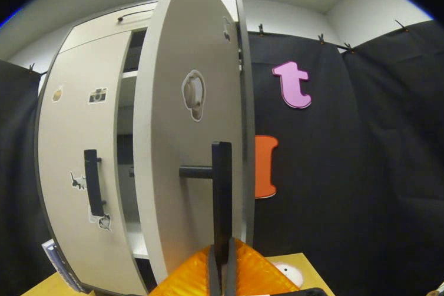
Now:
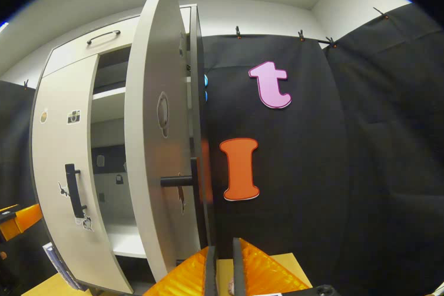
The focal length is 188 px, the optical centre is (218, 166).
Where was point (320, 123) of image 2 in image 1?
[337, 125]
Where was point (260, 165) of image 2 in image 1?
[279, 164]
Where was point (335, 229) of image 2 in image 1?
[344, 231]
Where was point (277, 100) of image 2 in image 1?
[298, 100]
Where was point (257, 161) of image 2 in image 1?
[276, 159]
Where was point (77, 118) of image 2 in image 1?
[102, 97]
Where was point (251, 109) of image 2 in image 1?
[272, 107]
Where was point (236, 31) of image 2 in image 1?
[259, 29]
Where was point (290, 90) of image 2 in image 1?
[310, 92]
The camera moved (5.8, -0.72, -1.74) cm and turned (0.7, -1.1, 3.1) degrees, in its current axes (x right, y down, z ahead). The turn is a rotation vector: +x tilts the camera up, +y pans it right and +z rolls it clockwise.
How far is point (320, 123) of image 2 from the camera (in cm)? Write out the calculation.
Same point in image 1: (337, 125)
Lens distortion: too large to triangulate
Estimated depth ~ 49.0 cm
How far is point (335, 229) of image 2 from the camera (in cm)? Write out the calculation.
Same point in image 1: (344, 231)
Lens distortion: too large to triangulate
Estimated depth ~ 49.7 cm
